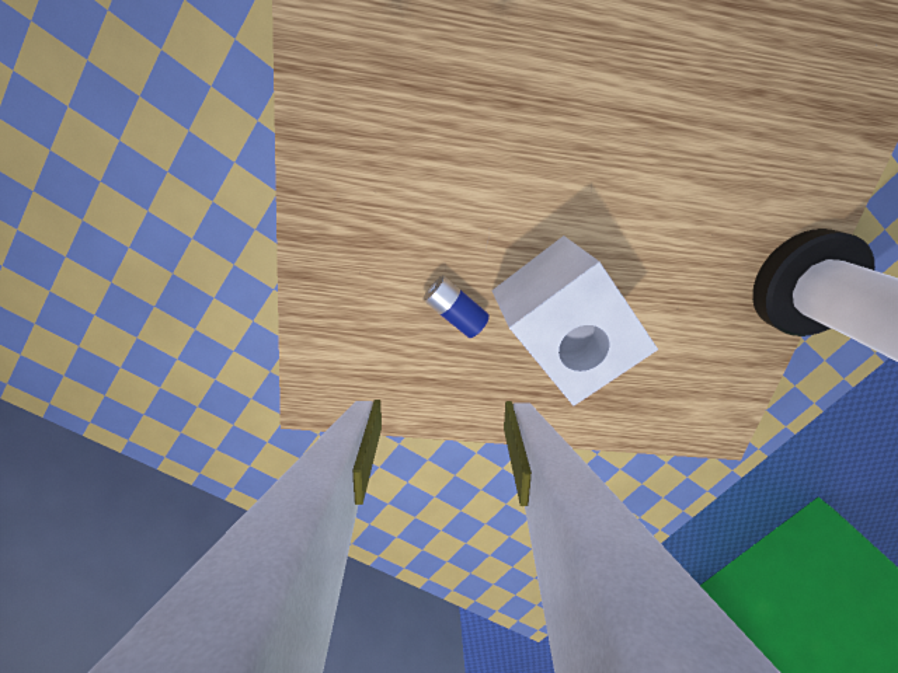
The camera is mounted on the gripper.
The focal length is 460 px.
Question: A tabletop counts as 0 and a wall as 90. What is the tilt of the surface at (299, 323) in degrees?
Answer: 0

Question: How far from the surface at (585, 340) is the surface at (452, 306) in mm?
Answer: 106

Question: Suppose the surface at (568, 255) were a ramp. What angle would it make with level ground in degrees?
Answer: 90

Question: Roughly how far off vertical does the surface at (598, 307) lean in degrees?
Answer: 90

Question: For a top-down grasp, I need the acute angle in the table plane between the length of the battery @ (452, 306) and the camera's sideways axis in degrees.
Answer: 42

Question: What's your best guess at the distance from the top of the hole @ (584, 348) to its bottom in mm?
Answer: 30

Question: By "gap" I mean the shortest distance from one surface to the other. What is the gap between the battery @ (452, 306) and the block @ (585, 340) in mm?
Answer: 13

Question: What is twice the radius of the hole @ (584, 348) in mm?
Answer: 36

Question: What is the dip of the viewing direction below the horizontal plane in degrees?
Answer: 65

